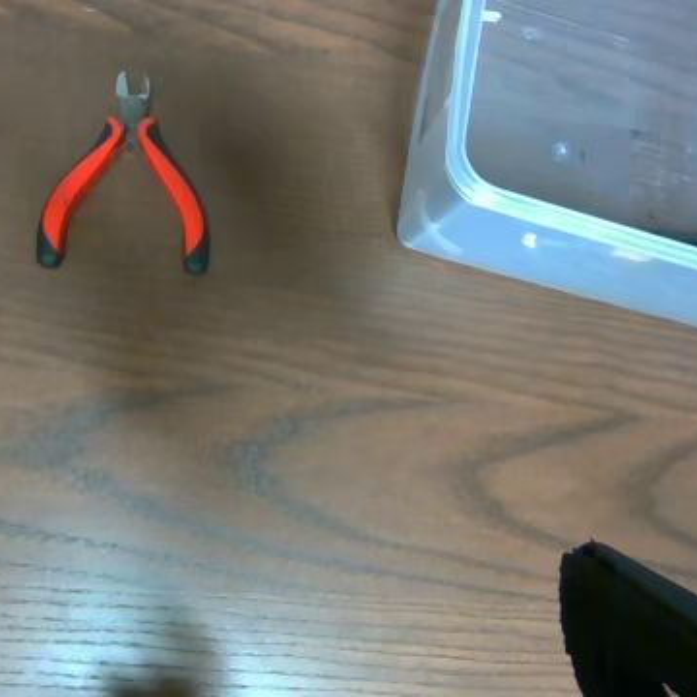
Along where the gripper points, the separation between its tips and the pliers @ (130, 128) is 26.5 cm.
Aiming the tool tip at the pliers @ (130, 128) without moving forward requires 6.7 cm to the left and 3.3 cm up.
